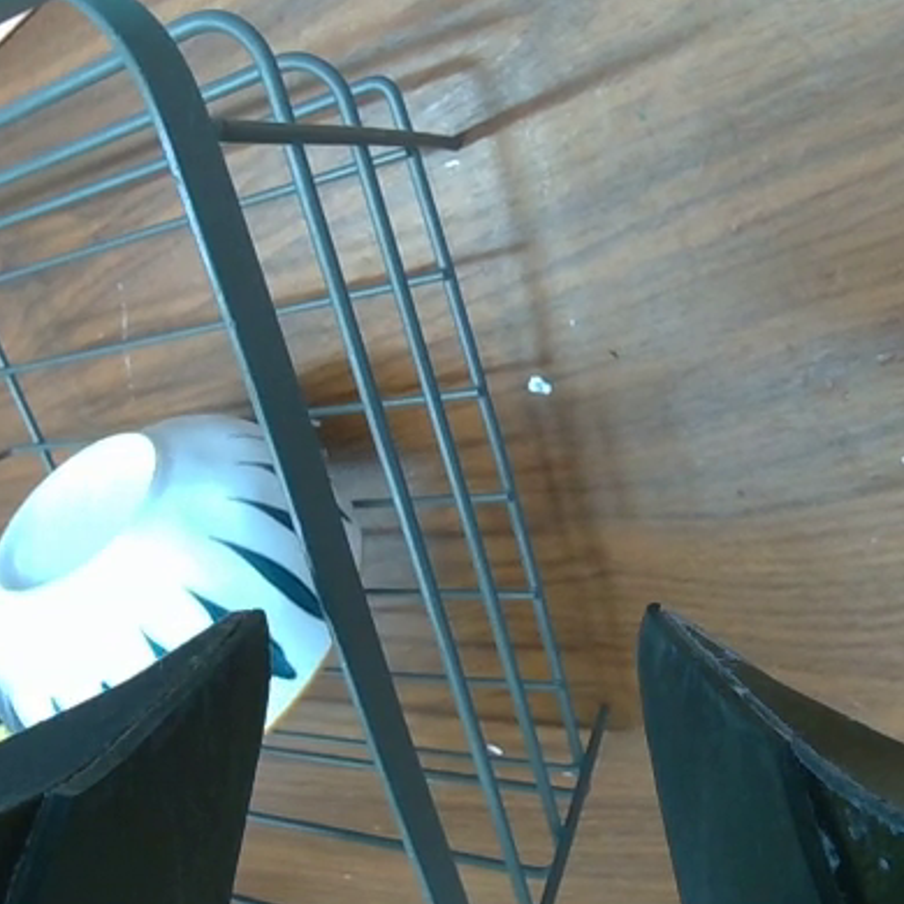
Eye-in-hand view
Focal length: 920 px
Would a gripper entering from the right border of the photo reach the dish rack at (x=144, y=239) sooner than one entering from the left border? no
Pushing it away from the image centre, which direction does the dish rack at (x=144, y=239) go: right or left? left
